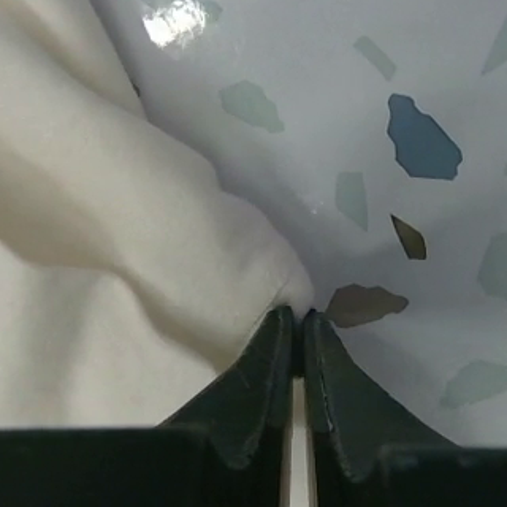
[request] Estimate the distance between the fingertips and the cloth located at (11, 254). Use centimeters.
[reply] Something like 7.4 cm.
